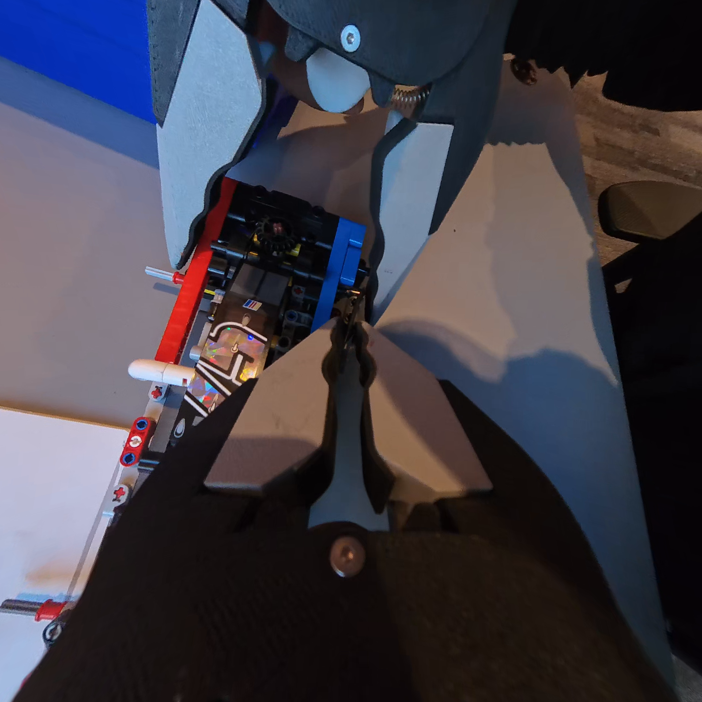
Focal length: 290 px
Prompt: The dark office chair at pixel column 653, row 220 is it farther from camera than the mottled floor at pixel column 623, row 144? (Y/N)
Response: N

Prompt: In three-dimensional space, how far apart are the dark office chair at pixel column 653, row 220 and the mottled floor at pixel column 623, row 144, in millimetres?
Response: 1838 millimetres

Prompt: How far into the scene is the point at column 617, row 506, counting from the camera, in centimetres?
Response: 22.6 centimetres

